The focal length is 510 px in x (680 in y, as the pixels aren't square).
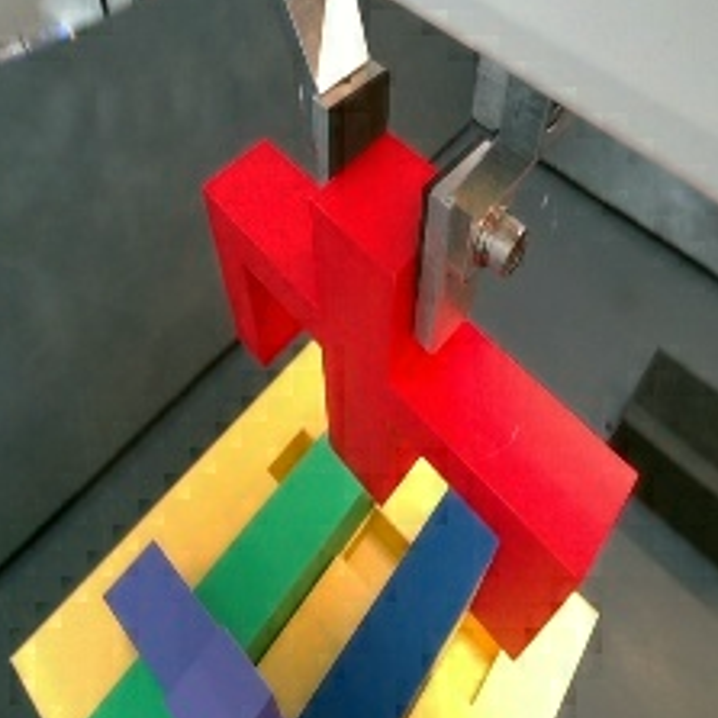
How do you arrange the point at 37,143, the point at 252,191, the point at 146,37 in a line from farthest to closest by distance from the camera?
the point at 146,37
the point at 37,143
the point at 252,191

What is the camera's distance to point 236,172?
0.194 m

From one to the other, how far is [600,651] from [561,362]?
187mm

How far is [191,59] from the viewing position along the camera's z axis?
40.4 centimetres

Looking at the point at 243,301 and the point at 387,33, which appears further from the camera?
the point at 387,33

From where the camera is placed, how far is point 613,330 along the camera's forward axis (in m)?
0.467

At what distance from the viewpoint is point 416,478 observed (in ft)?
1.061

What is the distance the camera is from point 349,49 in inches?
5.21

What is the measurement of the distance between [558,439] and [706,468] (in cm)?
33.5

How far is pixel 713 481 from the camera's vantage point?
386 millimetres

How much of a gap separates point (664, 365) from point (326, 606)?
1.021 feet

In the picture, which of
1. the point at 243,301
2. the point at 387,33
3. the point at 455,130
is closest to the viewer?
the point at 243,301

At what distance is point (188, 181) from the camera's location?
0.405 meters

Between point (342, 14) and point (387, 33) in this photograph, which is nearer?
point (342, 14)

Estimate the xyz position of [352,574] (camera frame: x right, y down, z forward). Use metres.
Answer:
(-0.004, 0.094, 0.292)

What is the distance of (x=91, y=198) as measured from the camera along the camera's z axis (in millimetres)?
364

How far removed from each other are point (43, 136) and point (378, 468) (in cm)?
31.0

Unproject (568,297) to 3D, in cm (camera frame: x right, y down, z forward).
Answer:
(20.1, -4.4, 48.4)

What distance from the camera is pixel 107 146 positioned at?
0.369 m

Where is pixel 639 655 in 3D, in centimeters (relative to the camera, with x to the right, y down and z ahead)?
(18.6, 14.8, 32.8)

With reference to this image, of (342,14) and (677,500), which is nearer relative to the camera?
(342,14)

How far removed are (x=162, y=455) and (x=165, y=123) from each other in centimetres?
19.3

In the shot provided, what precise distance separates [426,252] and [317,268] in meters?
0.039
